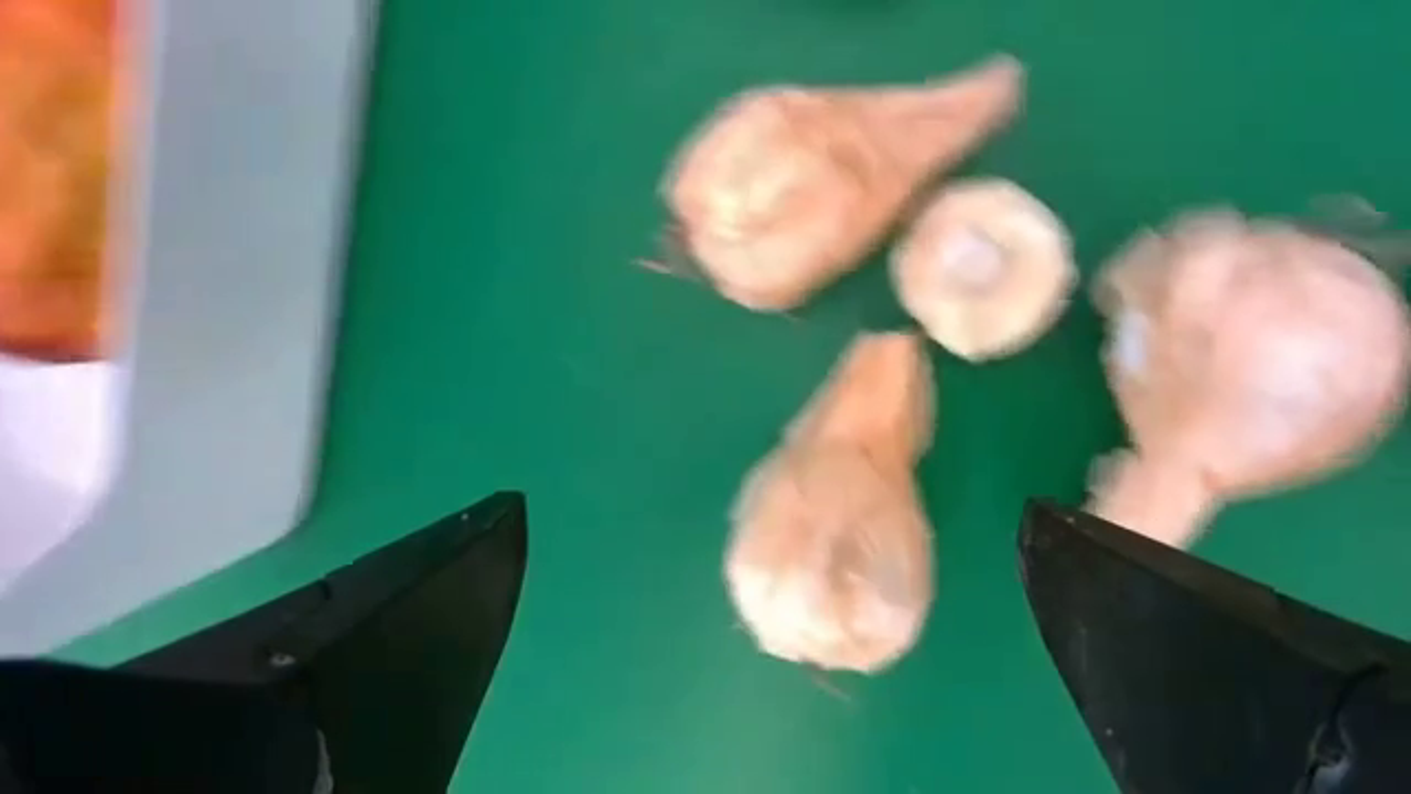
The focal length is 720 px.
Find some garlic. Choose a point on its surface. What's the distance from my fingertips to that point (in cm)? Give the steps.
Where the fingertips would meet: at (778, 529), depth ≈ 11.0 cm
Garlic: at (982, 254), depth ≈ 12.8 cm
Forward = object depth - fingertip depth = 12.8 - 11.0 = 1.8 cm
Right of the fingertips ≈ 3.9 cm
Down from the fingertips ≈ -4.6 cm
Distance = √(forward² + right² + down²) = √(1.8² + 3.9² + (-4.6)²) = 6.3 cm
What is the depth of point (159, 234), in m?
0.129
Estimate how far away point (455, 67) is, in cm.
17.4
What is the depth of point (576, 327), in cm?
17.4
